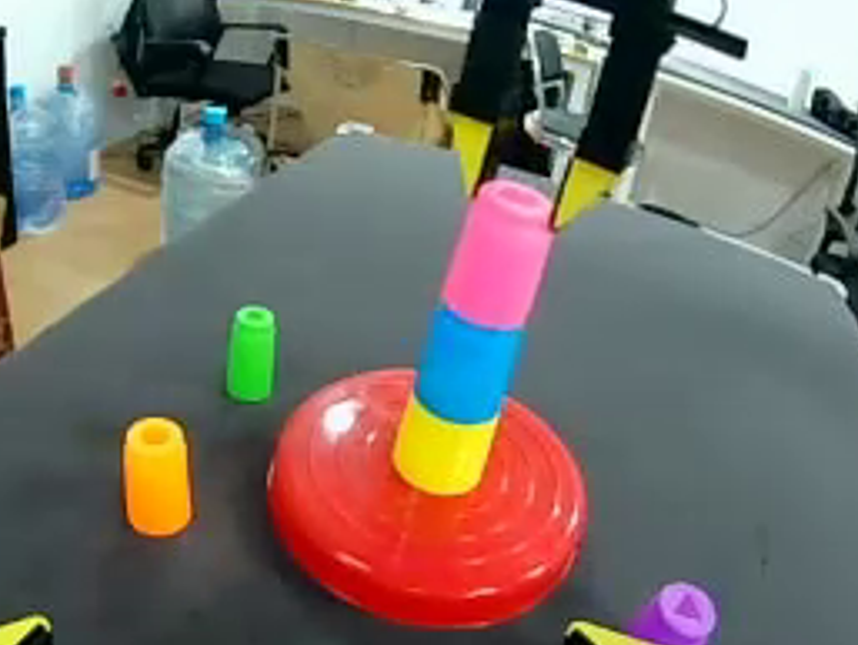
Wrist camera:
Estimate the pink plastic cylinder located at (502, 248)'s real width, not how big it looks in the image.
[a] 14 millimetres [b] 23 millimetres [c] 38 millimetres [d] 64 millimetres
c
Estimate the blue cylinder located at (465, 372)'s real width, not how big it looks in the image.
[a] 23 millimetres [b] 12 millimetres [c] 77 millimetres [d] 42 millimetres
d
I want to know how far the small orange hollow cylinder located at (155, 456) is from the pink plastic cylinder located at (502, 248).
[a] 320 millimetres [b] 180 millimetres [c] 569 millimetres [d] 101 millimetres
b
